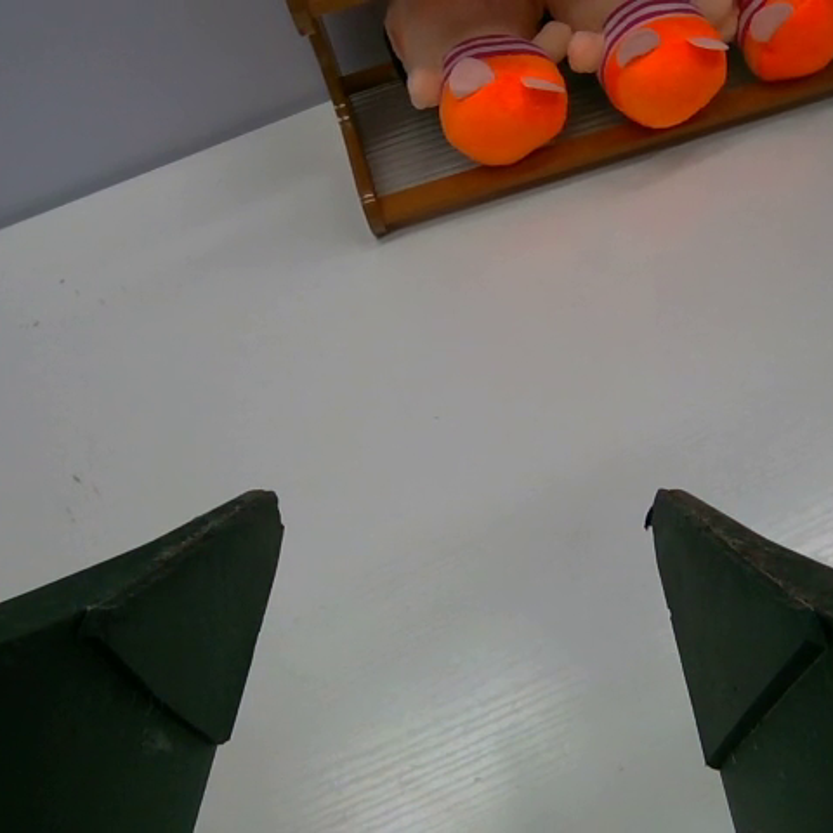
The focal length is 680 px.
forward fingertip travel left to the orange-footed striped doll at (481, 59) ... 39.0 cm
